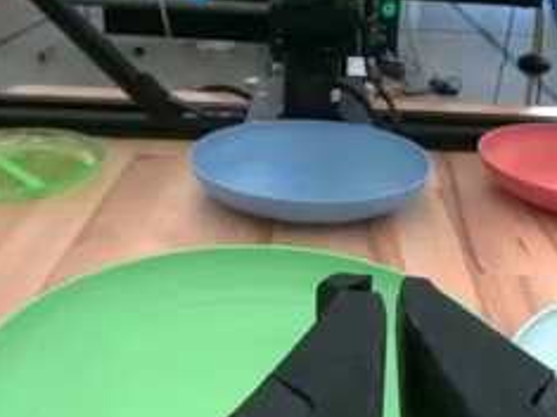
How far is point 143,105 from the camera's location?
767 millimetres

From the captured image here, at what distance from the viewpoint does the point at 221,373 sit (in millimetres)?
408

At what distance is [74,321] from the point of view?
432 millimetres

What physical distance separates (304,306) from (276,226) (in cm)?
12.3

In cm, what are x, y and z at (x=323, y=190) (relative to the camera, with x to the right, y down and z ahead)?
(3.8, -1.5, 63.4)

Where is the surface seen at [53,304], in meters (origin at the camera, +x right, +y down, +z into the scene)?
(-0.119, 0.051, 0.421)

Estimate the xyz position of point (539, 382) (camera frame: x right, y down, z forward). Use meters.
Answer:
(0.025, 0.017, 0.073)

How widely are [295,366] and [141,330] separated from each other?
0.383 metres

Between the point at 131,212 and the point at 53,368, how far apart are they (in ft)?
0.686

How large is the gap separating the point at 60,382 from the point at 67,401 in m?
0.017

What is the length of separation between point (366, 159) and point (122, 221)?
21.4 centimetres

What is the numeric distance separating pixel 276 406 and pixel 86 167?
63.2 centimetres

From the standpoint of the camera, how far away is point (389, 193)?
1.869 feet

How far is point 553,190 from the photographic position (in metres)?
0.594

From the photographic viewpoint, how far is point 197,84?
988mm

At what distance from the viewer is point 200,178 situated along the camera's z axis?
0.601 metres

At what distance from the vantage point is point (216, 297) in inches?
18.72

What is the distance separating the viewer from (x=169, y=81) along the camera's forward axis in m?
0.990
